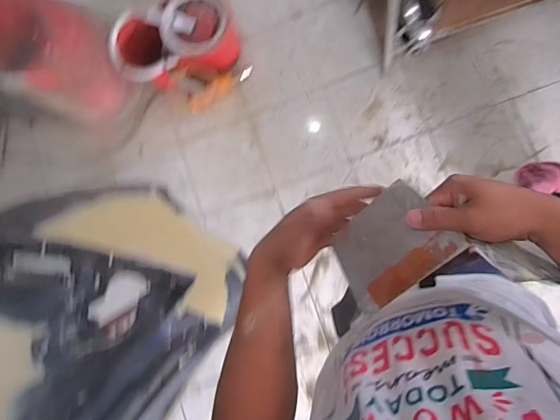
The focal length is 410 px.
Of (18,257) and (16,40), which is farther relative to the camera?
(16,40)

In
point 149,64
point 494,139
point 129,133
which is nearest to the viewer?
point 494,139

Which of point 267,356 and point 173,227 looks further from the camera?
point 173,227

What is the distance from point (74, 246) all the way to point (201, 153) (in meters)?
0.897

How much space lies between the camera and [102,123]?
1.586 meters

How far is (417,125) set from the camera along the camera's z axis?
138.7 cm

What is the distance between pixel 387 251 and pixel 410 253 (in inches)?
0.99

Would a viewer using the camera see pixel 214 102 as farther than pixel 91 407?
Yes

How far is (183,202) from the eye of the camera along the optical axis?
1539 mm

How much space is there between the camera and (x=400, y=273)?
0.424 meters

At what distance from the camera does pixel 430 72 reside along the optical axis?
1432 mm

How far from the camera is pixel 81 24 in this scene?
4.075ft

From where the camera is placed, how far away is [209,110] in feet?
5.032

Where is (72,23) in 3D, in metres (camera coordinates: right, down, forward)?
(-0.591, -0.534, 1.217)

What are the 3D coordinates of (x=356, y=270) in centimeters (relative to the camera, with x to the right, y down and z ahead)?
(8.8, 6.9, 45.9)

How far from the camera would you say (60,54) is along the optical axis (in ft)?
4.131

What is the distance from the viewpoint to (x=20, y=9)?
1.066 m

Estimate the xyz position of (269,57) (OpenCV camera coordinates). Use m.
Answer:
(-0.034, -0.563, 1.504)

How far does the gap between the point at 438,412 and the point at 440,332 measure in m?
0.091

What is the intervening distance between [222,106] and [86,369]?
1161mm

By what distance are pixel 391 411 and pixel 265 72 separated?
138.5 centimetres

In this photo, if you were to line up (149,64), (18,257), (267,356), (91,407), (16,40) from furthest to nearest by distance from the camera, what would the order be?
(149,64) > (16,40) > (18,257) > (91,407) > (267,356)

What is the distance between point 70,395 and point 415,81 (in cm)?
138.1
